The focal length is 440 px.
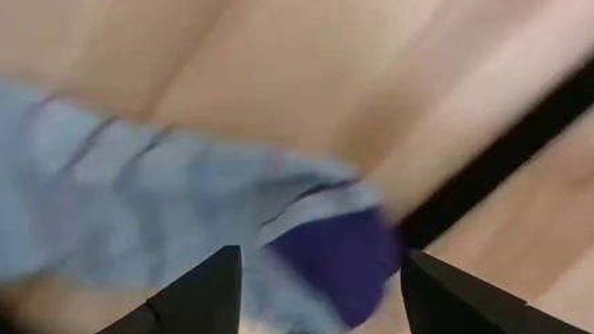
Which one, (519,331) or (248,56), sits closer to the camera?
(519,331)

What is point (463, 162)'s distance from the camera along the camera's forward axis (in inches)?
6.12

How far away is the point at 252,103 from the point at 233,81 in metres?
0.010

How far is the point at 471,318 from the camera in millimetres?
74

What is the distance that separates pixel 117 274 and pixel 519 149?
0.528 feet

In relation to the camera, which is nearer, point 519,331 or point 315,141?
point 519,331

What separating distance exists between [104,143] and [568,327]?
0.155 metres

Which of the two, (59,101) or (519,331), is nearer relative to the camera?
(519,331)

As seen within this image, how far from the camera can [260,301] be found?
0.544ft

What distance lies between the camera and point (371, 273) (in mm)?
153

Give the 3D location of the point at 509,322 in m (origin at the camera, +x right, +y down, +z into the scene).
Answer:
(0.033, 0.024, 0.068)

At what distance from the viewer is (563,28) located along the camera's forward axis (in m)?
0.143

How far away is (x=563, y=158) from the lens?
151 mm

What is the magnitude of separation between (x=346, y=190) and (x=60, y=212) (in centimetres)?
11.4

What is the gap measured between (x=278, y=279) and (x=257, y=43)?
84mm

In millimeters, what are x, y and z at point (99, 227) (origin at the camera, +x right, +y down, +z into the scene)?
(-79, 24, 173)

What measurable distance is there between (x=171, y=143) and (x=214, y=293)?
3.90 inches

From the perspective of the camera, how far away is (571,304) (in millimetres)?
160

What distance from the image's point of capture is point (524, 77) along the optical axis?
0.483 feet

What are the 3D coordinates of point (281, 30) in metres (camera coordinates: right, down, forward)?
(-0.006, -0.047, 0.155)

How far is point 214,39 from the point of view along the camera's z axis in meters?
0.159
